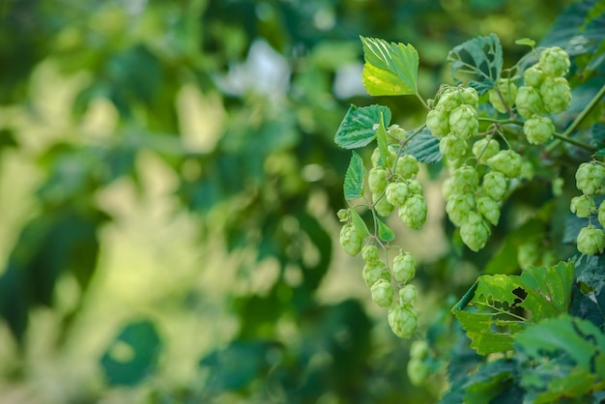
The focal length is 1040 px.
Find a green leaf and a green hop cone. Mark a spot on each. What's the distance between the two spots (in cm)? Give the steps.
Green leaf: pixel (509, 303), depth ≈ 76.5 cm
Green hop cone: pixel (475, 231), depth ≈ 74.1 cm
Offset in the image plane ≈ 6.1 cm
Depth offset = 76.5 - 74.1 = 2.4 cm
Distance = √(offset in the image plane² + depth offset²) = √(6.1² + 2.4²) = 6.6 cm
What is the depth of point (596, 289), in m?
0.749
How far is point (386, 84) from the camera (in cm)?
76.2
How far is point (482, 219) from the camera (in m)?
0.748
